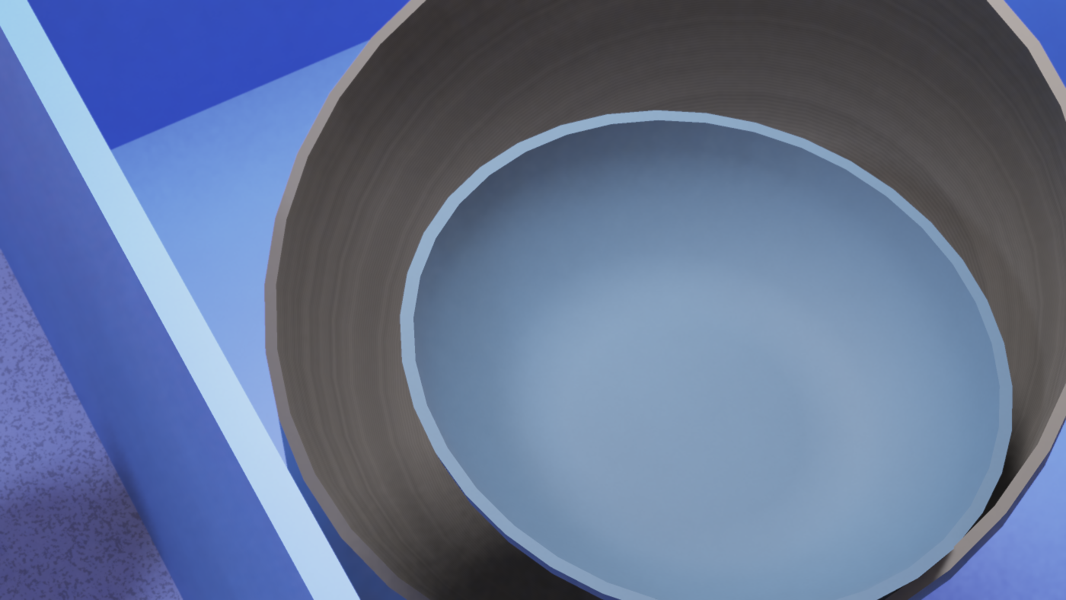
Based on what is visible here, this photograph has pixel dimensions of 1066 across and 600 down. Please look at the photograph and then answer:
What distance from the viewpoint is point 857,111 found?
75.7 cm

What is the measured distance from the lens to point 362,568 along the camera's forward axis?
2.658ft

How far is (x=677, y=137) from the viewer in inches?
28.26

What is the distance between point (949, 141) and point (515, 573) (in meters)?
0.150

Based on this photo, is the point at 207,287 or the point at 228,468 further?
the point at 207,287

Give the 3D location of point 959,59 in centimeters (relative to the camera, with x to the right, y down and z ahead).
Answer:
(10.3, -5.8, 72.8)

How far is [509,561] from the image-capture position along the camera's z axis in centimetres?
73.1

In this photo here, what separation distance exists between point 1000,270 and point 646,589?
13.3 centimetres

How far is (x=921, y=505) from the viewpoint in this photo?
2.231ft

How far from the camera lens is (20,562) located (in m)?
0.862

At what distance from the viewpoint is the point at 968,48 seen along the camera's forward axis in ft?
2.371

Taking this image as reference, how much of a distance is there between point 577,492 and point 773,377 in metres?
0.060

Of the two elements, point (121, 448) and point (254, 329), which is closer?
point (121, 448)

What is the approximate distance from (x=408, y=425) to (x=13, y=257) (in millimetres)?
197

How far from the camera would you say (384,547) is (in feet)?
2.307

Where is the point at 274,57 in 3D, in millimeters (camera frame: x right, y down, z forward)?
(-80, -75, 939)

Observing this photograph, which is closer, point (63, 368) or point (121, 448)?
point (121, 448)
